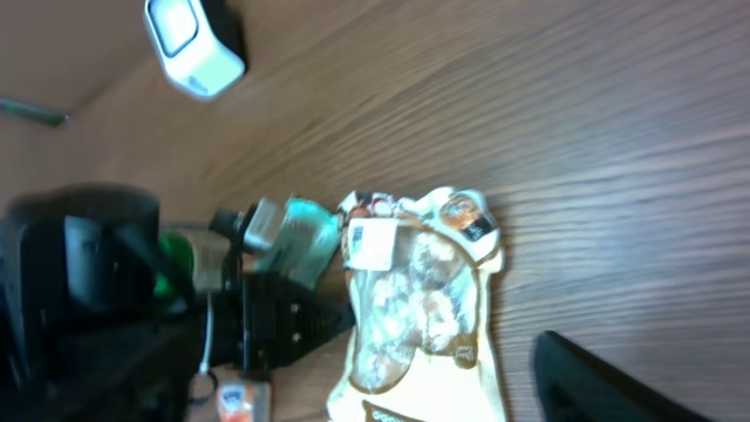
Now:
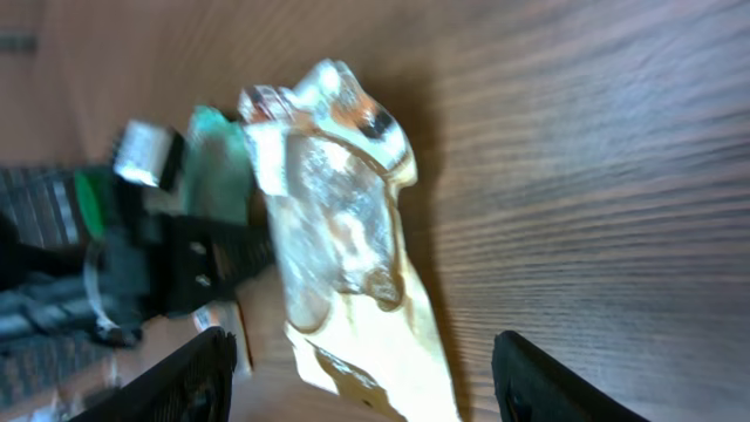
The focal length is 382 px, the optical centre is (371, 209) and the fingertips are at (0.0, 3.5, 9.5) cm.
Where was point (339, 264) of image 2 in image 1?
[424, 328]
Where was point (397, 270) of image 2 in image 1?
[476, 337]
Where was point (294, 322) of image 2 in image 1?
[363, 388]
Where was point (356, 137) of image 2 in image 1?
[457, 236]
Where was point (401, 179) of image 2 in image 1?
[484, 270]
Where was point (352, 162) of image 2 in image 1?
[451, 253]
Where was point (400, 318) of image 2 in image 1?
[475, 374]
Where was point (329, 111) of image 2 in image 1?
[437, 216]
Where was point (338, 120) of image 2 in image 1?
[444, 222]
